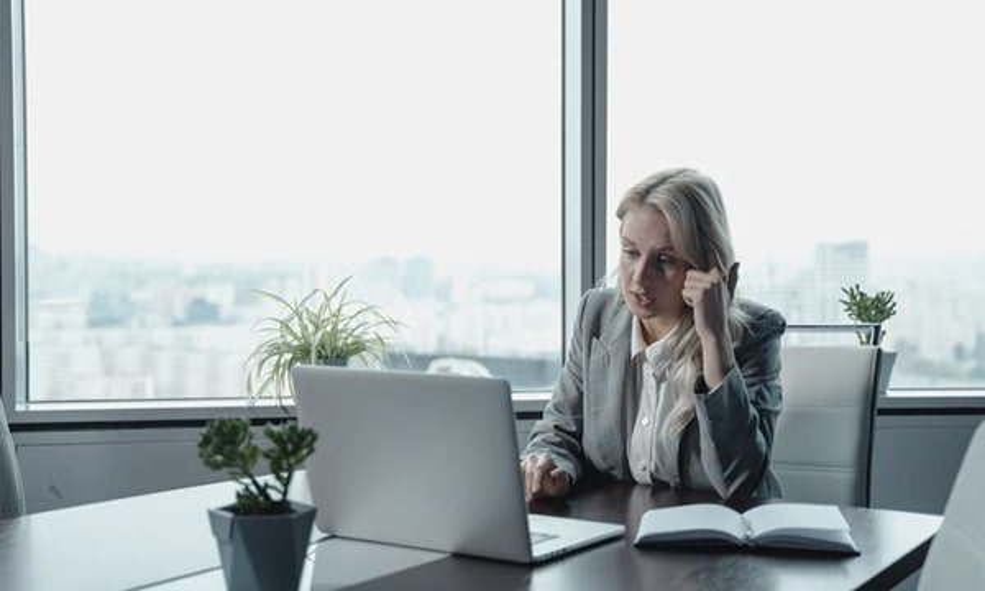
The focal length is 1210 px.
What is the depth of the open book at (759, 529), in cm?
163.9
